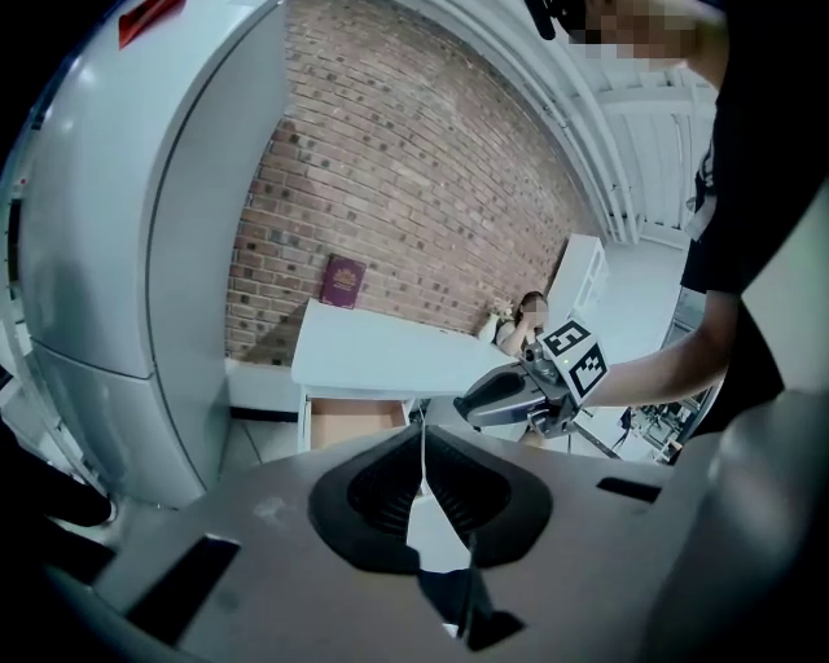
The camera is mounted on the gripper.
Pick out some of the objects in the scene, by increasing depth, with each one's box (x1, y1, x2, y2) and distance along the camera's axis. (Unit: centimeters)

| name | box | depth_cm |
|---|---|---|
| dark red book | [320, 254, 367, 309] | 80.0 |
| white vase | [477, 313, 499, 343] | 127.0 |
| white shelf cabinet | [547, 234, 609, 330] | 131.0 |

